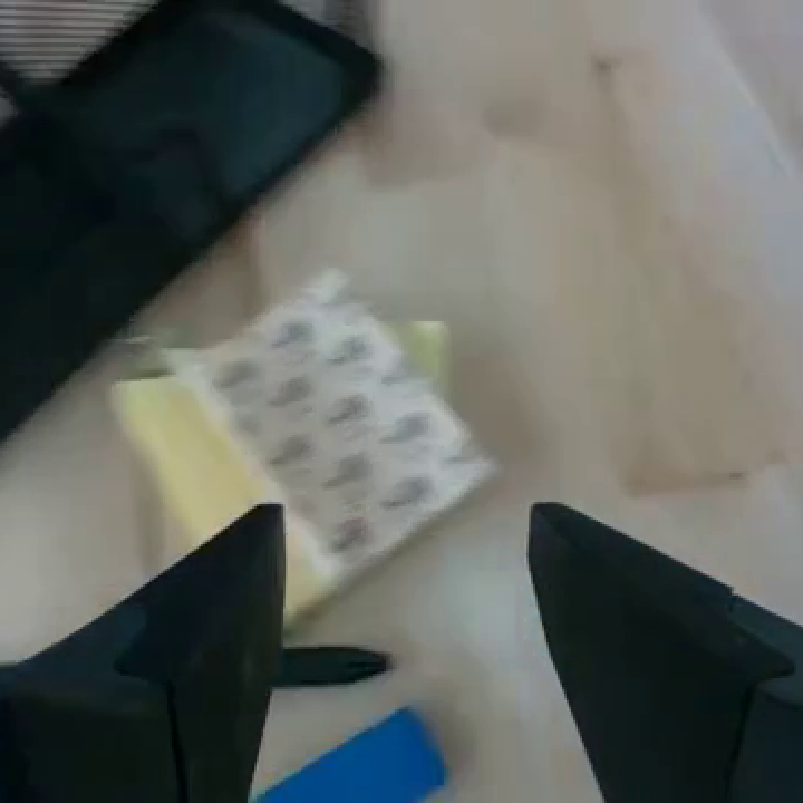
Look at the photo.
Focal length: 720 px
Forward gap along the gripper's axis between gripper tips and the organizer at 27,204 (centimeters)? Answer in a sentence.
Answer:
Along the tool axis, the organizer at 27,204 sits beyond the tool tip by 17.5 cm.
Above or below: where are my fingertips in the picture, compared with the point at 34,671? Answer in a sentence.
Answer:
In the picture, the fingertips are above the point at 34,671.
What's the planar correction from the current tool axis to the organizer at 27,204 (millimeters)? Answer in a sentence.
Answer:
To line the gripper up with the organizer at 27,204 in its own frame, it should move 126 mm to the left and 36 mm up.
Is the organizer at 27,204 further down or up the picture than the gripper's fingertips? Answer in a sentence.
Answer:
The organizer at 27,204 is further up in the picture.
